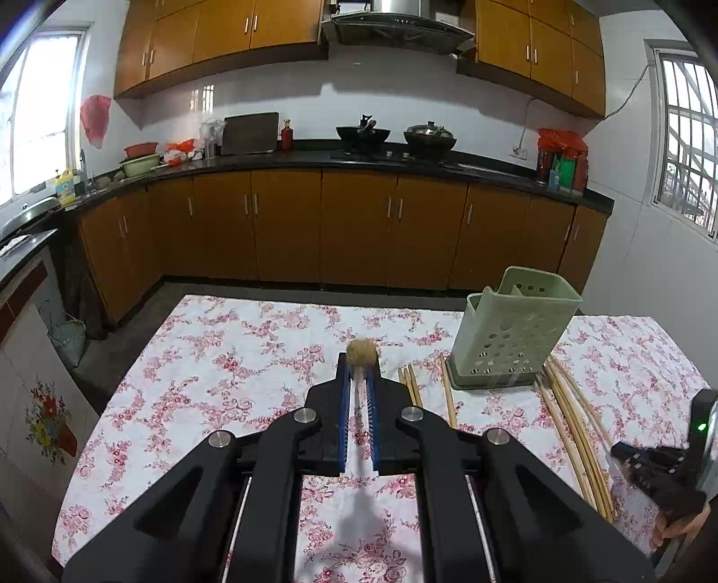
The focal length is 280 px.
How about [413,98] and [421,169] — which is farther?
[413,98]

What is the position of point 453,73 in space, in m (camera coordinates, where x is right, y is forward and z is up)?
(0.657, 1.382, 1.503)

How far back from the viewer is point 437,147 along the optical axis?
138.5 centimetres

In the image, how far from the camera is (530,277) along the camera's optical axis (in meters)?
0.288

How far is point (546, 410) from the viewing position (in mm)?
275

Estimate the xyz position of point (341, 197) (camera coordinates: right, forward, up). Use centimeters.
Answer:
(-8.3, 134.1, 47.6)

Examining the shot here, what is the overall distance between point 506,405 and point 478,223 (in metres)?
1.312

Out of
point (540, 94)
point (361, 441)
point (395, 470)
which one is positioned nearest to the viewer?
point (395, 470)

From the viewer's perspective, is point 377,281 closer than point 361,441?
No

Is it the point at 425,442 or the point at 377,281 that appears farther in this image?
the point at 377,281

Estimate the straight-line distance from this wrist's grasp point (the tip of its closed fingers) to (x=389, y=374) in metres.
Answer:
0.216

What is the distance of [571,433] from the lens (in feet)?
0.774

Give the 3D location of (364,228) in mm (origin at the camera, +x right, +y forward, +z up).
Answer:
(34, 1427, 332)

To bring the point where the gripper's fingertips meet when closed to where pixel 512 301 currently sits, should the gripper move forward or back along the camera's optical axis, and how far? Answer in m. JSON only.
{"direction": "forward", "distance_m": 0.106}

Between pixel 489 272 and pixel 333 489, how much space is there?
5.268ft

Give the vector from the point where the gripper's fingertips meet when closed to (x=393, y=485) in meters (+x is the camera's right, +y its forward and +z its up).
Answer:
(0.033, 0.078, -0.145)

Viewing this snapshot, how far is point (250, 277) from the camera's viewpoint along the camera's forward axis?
5.207 ft

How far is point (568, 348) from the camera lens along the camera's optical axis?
1.237 ft

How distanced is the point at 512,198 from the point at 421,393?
4.670ft

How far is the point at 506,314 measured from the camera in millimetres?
247

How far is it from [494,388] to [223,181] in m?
1.503

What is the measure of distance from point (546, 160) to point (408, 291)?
4.804 ft

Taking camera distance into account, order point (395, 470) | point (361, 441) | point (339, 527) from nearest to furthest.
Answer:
point (395, 470) < point (339, 527) < point (361, 441)

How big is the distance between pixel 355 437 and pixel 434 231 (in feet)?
4.376

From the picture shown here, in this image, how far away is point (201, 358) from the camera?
322mm

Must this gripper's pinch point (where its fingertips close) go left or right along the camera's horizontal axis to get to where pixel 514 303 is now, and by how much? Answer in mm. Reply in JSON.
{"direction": "right", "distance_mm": 152}

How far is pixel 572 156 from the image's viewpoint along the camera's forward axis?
1.372 metres
